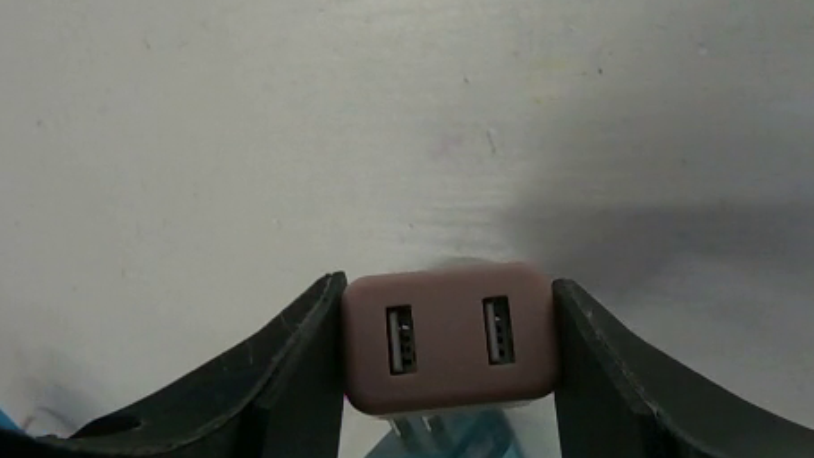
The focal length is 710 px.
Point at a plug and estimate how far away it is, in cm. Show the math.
Position in the image: (448, 340)
Edge pixels: (344, 350), (554, 327)
Size in the image = √((554 - 344)² + (350 - 327)²) = 211 px
True size ≈ 3.9 cm
Distance from the camera = focal length × true size / size in the image = 710 × 3.9 / 211 = 13.1 cm
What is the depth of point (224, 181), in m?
0.24
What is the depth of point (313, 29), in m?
0.20
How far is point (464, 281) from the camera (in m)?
0.13
